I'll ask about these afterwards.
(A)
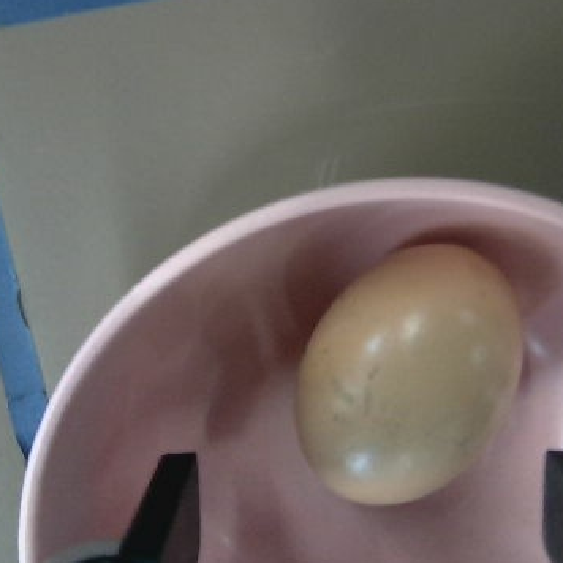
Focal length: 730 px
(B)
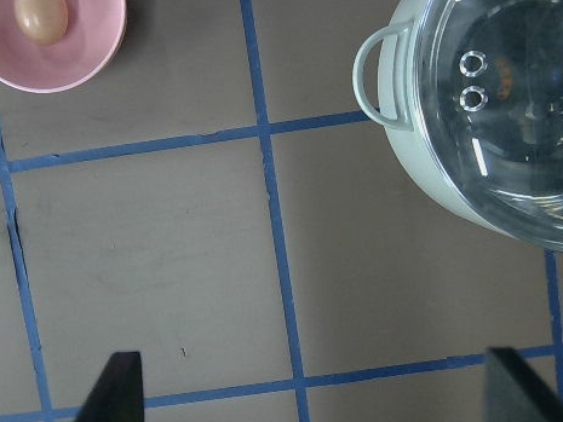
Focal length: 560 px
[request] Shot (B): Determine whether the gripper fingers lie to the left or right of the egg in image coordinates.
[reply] right
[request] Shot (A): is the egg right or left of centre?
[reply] right
